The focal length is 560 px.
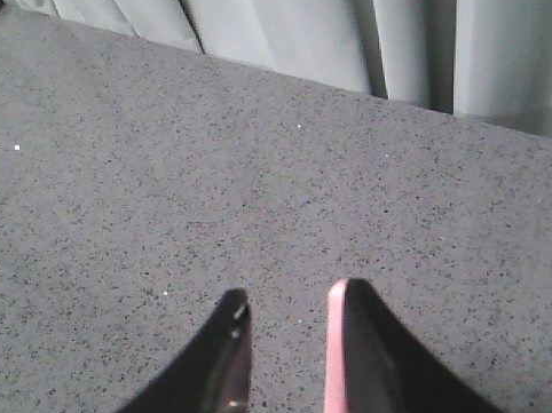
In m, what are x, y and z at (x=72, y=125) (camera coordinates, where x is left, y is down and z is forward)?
(0.202, -0.081, 0.565)

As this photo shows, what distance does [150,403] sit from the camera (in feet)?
0.25

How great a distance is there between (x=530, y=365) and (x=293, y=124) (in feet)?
0.88

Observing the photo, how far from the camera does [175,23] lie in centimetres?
57.4

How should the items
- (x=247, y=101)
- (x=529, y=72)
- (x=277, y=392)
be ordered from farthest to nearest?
(x=247, y=101) → (x=529, y=72) → (x=277, y=392)

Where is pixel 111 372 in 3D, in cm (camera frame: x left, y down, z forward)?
(11.0, 11.1, 39.1)

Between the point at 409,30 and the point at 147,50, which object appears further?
the point at 147,50

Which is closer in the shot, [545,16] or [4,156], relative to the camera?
[545,16]

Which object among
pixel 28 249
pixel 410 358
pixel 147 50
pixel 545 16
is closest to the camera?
pixel 410 358

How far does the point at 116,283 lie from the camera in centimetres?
43.6

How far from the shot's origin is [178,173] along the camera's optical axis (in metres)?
0.49

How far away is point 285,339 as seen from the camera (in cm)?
37.8

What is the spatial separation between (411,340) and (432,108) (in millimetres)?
453

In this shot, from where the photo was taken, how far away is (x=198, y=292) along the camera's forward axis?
41.5cm

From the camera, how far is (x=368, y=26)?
46.6cm

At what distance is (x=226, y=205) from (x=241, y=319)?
1.177ft

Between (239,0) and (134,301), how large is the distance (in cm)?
27.8

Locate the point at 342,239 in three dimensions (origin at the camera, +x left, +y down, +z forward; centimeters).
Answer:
(-4.9, 2.4, 41.5)

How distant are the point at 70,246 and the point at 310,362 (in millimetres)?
226

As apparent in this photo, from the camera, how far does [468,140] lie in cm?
44.5

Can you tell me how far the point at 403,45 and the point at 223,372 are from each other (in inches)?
15.94

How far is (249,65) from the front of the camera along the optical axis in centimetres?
56.4

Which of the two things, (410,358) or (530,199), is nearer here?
(410,358)
